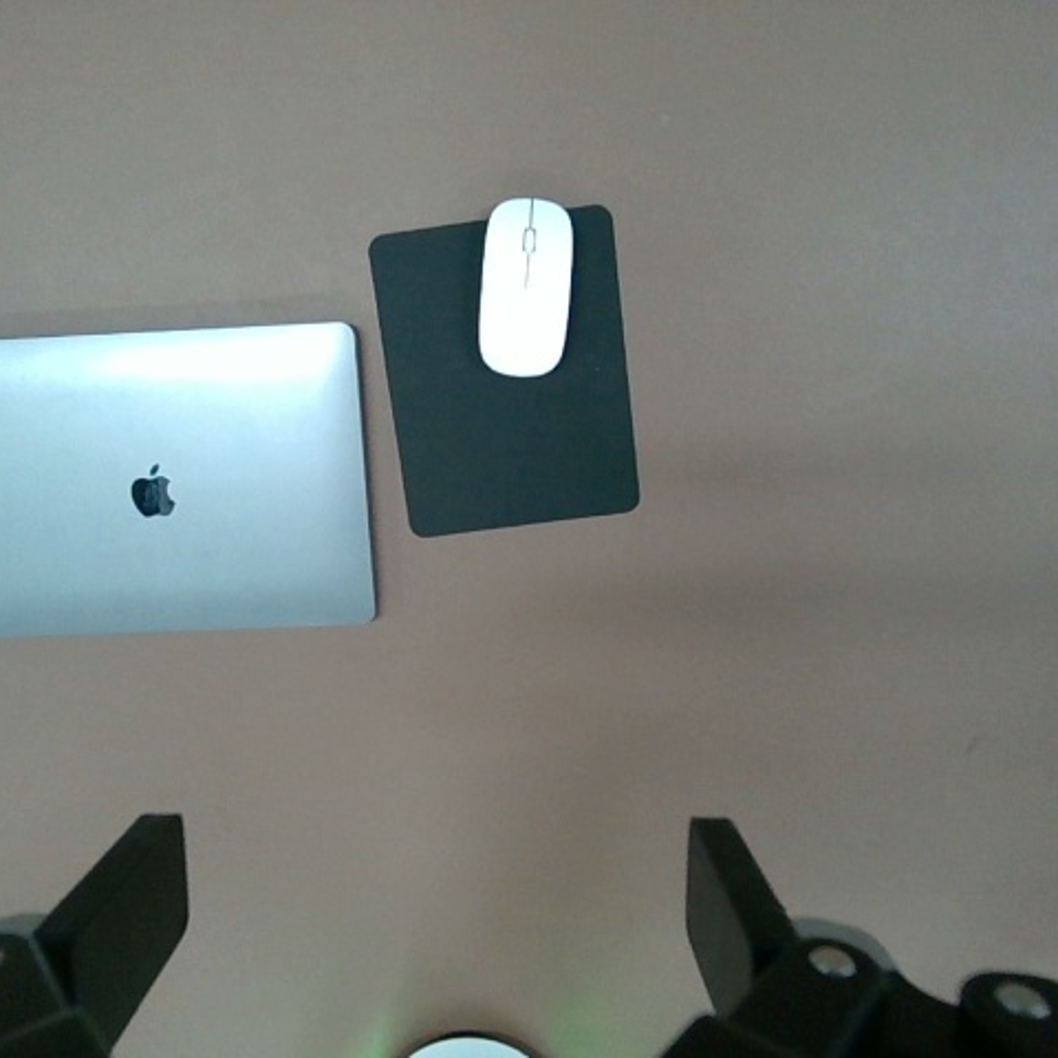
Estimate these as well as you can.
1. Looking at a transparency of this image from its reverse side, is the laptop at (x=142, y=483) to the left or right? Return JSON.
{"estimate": "right"}
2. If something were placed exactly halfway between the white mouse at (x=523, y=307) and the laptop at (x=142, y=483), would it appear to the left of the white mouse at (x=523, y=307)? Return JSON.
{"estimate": "yes"}
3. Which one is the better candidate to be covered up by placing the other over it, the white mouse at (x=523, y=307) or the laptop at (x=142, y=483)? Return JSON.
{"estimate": "the white mouse"}
